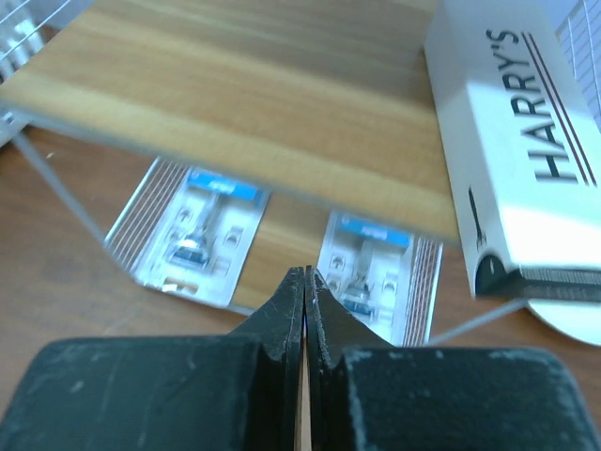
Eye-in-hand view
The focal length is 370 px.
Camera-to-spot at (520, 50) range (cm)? Depth: 18.8 cm.
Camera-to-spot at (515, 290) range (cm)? Depth: 13.0 cm.
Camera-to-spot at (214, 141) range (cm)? Depth: 17.4 cm.
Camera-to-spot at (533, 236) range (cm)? Depth: 12.6 cm.
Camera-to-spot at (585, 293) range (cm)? Depth: 12.9 cm.
